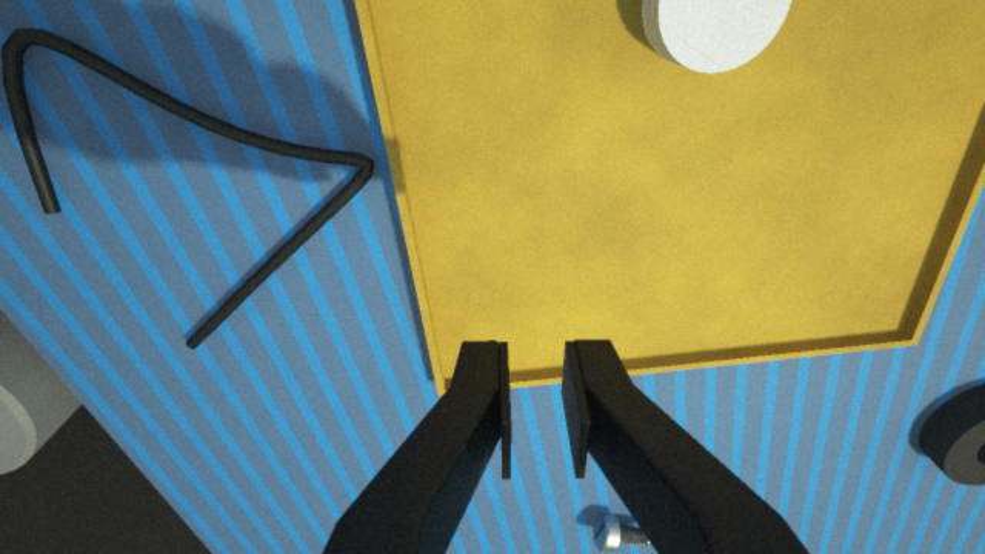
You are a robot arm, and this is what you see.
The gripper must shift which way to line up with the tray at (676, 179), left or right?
I'm going with right.
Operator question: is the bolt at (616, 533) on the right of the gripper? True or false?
true
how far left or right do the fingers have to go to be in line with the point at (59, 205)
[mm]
About 193 mm to the left.
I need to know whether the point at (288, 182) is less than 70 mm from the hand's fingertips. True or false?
false
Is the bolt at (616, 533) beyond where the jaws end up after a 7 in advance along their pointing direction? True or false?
false
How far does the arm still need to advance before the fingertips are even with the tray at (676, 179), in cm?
10.3 cm from the fingertips.
